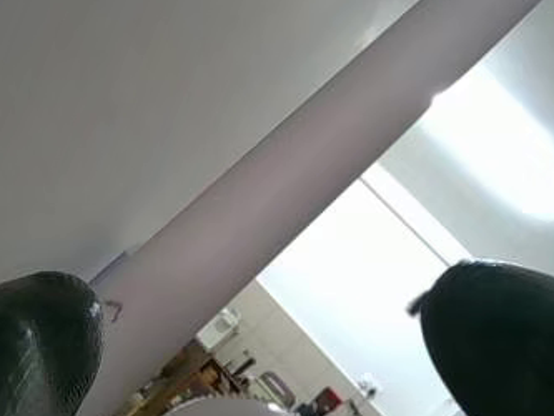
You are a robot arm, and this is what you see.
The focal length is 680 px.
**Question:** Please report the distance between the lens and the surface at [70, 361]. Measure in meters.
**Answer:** 0.086 meters

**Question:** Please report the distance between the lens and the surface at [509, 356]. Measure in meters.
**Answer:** 0.083 meters

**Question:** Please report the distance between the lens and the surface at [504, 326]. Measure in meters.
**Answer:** 0.085 meters

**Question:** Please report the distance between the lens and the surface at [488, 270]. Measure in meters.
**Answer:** 0.097 meters

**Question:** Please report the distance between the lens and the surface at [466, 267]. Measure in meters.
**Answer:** 0.102 meters

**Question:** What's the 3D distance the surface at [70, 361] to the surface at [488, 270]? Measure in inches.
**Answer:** 2.3 inches

